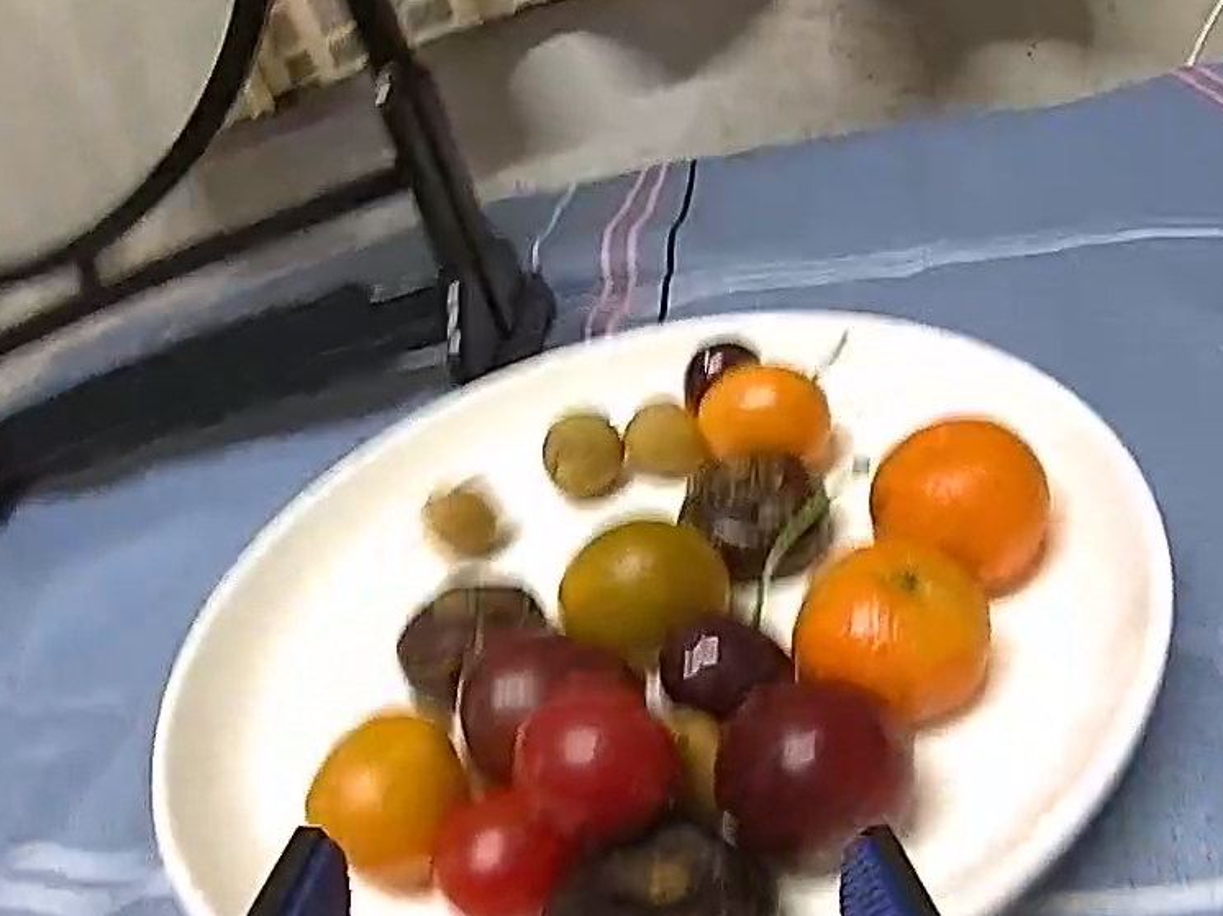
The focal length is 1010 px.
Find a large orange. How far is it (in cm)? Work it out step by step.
Position in the image: (897, 616)
Edge pixels: (810, 588), (989, 665)
Size in the image = sqrt((989 - 810)**2 + (665 - 588)**2) = 195 px
Real size ~ 4.2 cm
Depth = focal length * real size / size in the image = 1010 * 4.2 / 195 = 21.8 cm
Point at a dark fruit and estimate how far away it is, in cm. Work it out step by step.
Position in the image: (815, 764)
Edge pixels: (716, 761), (911, 783)
Size in the image = sqrt((911 - 716)**2 + (783 - 761)**2) = 196 px
Real size ~ 3.7 cm
Depth = focal length * real size / size in the image = 1010 * 3.7 / 196 = 19.1 cm
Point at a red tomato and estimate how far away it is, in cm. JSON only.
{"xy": [505, 861], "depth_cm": 18.8}
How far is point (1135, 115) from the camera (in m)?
0.449
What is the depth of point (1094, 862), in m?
0.179
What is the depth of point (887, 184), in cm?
46.2
